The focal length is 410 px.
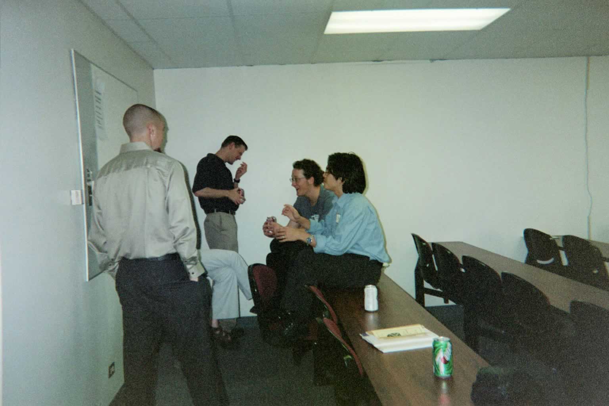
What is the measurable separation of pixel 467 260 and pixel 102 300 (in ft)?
7.94

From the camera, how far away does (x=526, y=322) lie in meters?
2.39

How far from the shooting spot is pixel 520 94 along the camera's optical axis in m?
4.33

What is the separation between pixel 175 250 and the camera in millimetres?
2045

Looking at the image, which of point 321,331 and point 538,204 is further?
point 538,204

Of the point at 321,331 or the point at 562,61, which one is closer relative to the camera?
the point at 321,331

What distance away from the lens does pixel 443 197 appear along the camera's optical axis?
4.37m

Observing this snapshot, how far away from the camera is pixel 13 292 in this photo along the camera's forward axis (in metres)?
1.70

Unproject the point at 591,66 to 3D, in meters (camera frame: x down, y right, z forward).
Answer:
(-1.42, 2.99, 4.32)

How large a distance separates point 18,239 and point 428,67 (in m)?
3.86

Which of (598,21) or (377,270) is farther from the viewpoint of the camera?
(598,21)

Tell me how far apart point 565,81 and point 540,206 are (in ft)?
4.35

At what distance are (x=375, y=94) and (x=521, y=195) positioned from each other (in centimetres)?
188

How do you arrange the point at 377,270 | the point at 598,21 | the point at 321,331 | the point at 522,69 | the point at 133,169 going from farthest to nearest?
the point at 522,69 → the point at 598,21 → the point at 377,270 → the point at 133,169 → the point at 321,331

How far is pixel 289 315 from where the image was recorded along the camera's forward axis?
2734mm

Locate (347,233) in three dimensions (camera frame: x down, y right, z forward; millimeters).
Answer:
(190, 269, 2592)

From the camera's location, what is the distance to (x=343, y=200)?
2754 mm

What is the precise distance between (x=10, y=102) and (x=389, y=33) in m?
2.71

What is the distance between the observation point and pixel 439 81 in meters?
4.29

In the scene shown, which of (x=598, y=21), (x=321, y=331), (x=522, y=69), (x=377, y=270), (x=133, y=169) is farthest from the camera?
(x=522, y=69)

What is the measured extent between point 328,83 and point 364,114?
1.62 ft

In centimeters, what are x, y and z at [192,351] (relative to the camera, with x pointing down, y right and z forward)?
(74, -56, 205)

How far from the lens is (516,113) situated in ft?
14.2
